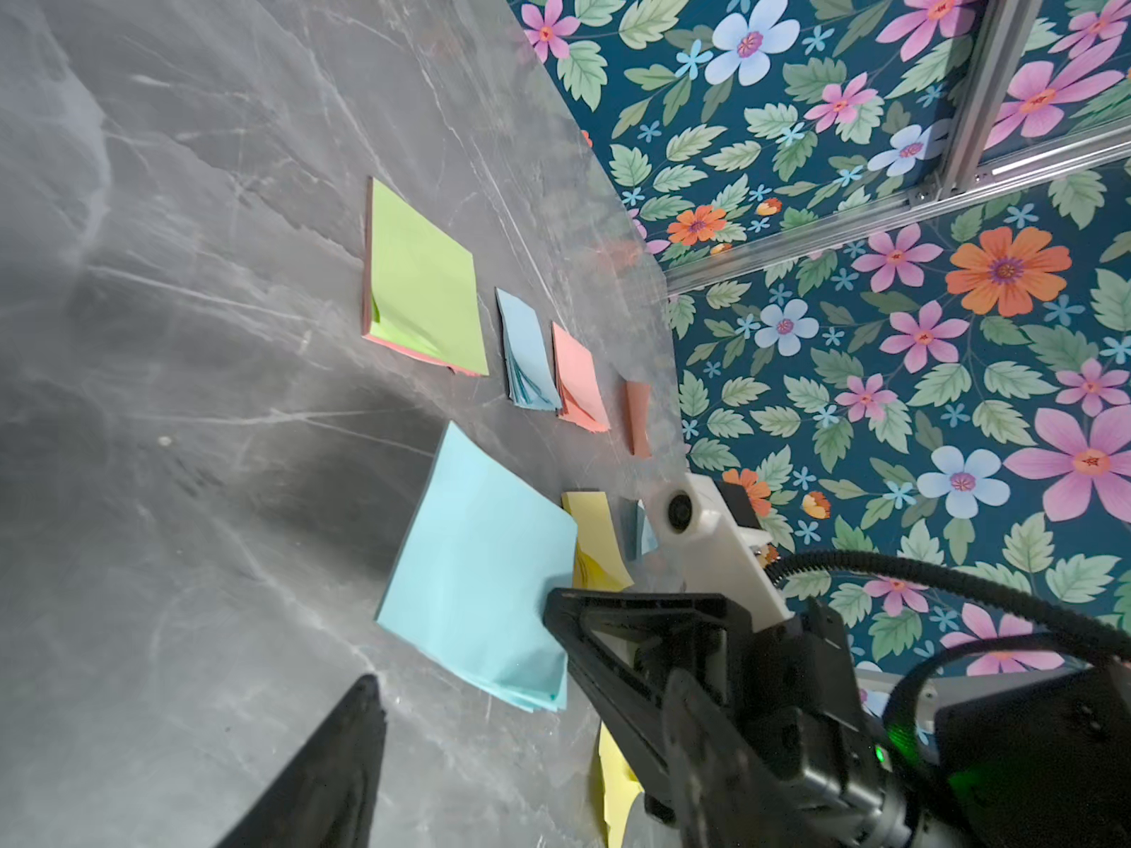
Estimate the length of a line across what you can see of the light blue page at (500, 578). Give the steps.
True span ~ 7.0 cm
Opposite edges: (463, 678), (534, 489)
Span in the image = sqrt((534 - 463)**2 + (678 - 489)**2) = 202 px
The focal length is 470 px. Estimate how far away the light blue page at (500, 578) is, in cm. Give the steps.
Distance from the camera = focal length * true span / span in the image = 470 * 7.0 / 202 = 16.3 cm
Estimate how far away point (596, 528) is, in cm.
38.2
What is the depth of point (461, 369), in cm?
25.9
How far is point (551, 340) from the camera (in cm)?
38.1
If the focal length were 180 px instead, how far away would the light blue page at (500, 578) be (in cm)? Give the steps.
Distance from the camera = focal length * true span / span in the image = 180 * 7.0 / 202 = 6.2 cm
